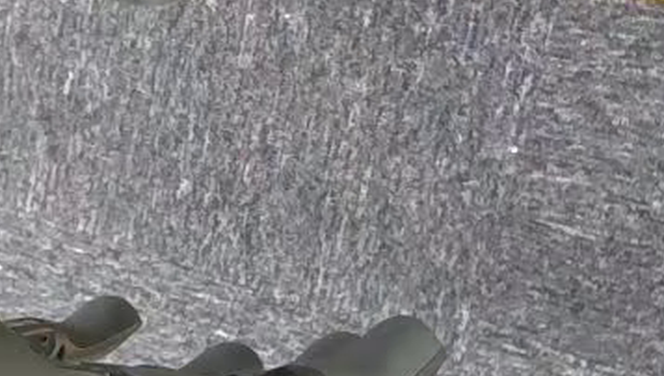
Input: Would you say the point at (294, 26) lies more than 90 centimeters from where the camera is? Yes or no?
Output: No.
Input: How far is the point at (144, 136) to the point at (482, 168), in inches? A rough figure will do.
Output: Approx. 12 inches.
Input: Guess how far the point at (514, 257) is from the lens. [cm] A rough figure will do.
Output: Approx. 68 centimeters.
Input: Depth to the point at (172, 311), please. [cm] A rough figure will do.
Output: Approx. 79 centimeters.
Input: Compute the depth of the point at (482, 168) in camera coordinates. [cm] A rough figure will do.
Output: Approx. 68 centimeters.
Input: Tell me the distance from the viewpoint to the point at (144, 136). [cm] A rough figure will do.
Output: Approx. 76 centimeters.
